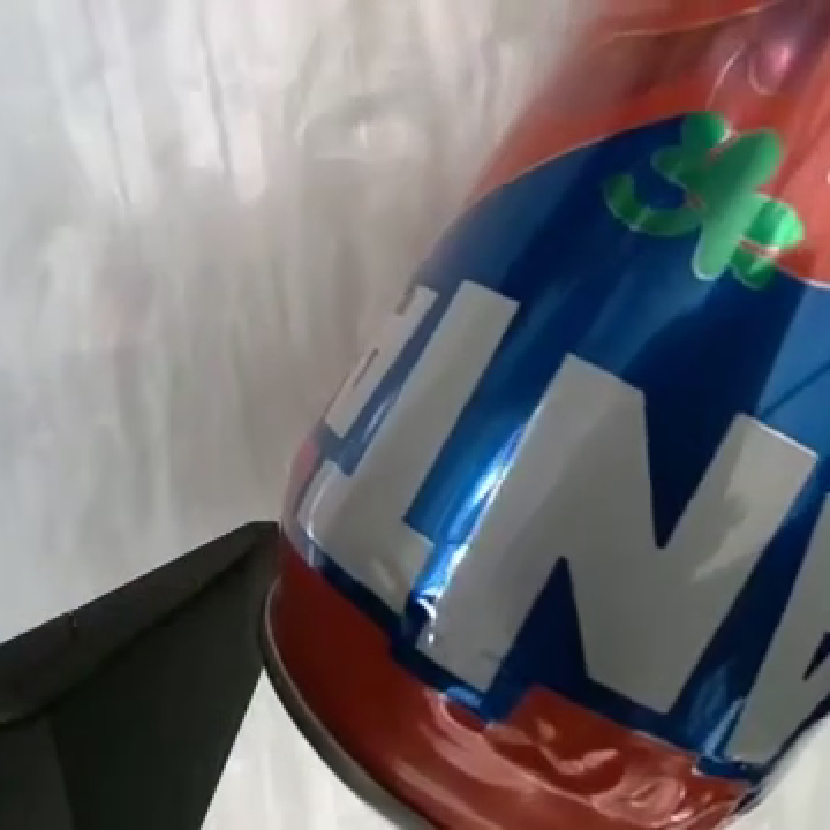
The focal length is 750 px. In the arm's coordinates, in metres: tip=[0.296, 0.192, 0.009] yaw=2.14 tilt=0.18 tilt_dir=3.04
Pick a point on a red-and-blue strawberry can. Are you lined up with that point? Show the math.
Red-and-blue strawberry can: at (651, 464)
Spot straight below the gripper: (541, 553)
Error right in the picture ≈ 0.001 m
Error up in the picture ≈ 0.024 m
Picture right, in the arm's axes = (cos(yaw), sin(yaw)) = (cos(2.14), sin(2.14)) = (-0.539, 0.842)
Picture up, in the arm's axes = (-sin(yaw), cos(yaw)) = (-0.842, -0.539)
Move = error right × picture right + error up × picture up = 0.001 × (-0.539, 0.842) + 0.024 × (-0.842, -0.539) = (-0.021, -0.012) m
New position = tip + move = (0.296, 0.192) + (-0.021, -0.012) = (0.275, 0.180) m
Length of the move = √((-0.021)² + (-0.012)²) = 0.024 m
Lined up (within 0.02 m)? 0.024 ≥ 0.02, so no
